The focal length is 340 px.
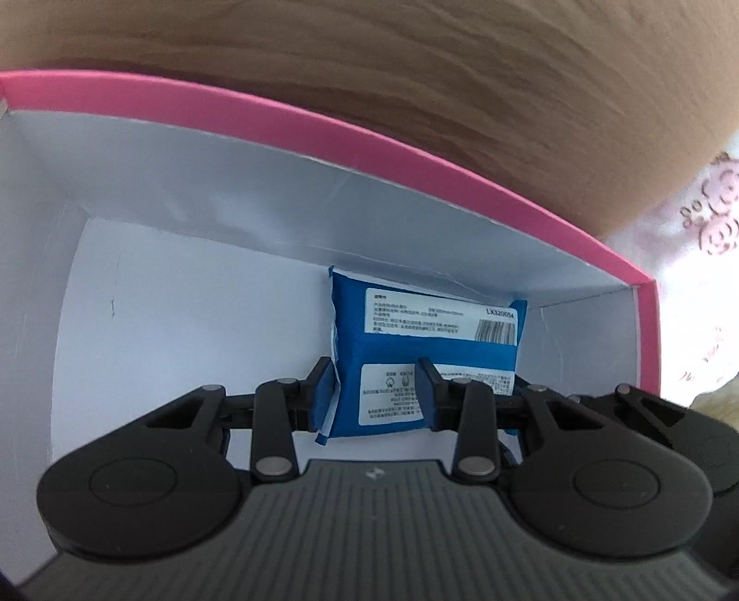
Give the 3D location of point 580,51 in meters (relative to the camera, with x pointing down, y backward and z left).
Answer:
(-0.089, -0.090, -0.079)

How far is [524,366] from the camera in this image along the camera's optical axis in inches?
8.12

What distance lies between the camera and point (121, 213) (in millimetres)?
133

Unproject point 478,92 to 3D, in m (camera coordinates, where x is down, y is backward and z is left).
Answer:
(-0.074, -0.113, -0.040)

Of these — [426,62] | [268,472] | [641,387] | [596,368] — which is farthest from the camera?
[596,368]

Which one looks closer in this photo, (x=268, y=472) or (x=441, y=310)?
(x=268, y=472)

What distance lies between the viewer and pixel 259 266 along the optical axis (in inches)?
6.40

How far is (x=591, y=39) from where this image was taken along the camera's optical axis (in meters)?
0.085

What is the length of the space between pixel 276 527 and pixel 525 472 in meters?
0.047

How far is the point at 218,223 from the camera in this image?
0.469ft

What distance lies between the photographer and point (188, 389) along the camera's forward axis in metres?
0.139

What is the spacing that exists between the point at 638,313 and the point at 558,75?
0.411ft

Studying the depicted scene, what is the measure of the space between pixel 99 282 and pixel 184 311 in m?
0.049

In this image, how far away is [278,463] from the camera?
62 mm

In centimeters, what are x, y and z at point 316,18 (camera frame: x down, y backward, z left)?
(-8.6, -8.5, 1.8)

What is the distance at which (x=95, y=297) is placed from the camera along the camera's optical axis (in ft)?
0.418

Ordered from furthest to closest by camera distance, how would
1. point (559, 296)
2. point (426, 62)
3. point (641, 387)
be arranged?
point (559, 296) > point (641, 387) > point (426, 62)

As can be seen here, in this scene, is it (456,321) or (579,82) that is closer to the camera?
(579,82)

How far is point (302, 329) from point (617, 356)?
0.168 m

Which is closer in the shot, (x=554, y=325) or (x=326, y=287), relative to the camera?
(x=326, y=287)

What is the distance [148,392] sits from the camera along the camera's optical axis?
0.130 meters

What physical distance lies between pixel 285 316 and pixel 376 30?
5.08 inches

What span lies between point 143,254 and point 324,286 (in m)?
0.094
